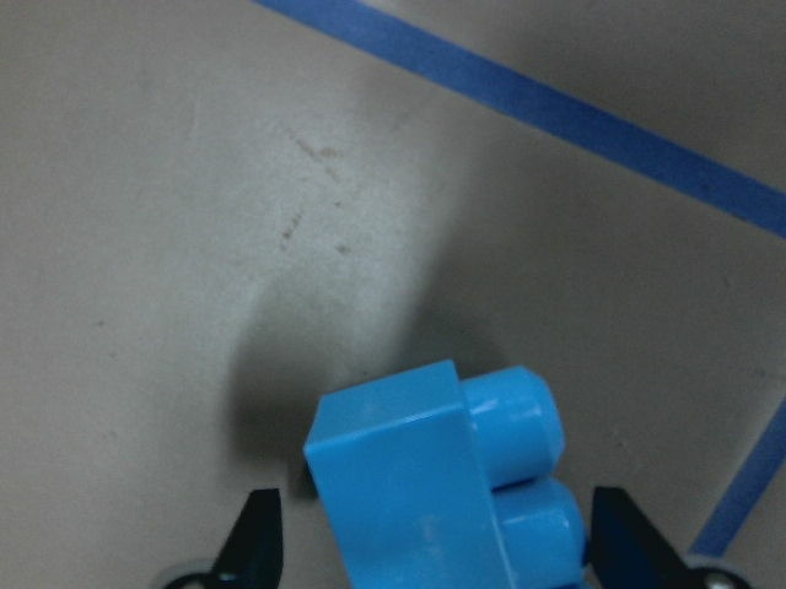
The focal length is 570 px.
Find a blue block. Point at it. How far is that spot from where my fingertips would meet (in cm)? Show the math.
Where the fingertips would meet: pixel (440, 500), depth ≈ 16.0 cm
Blue block: pixel (430, 463), depth ≈ 12.6 cm
Ahead = object depth − fingertip depth = 12.6 − 16.0 = -3.4 cm
Right of the fingertips ≈ -0.5 cm
Down from the fingertips ≈ -2.1 cm
Straight-line distance = √(ahead² + right² + down²) = √((-3.4)² + (-0.5)² + (-2.1)²) = 4.0 cm
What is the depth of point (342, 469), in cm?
12.6
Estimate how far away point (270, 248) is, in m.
0.149
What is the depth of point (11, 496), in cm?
16.7
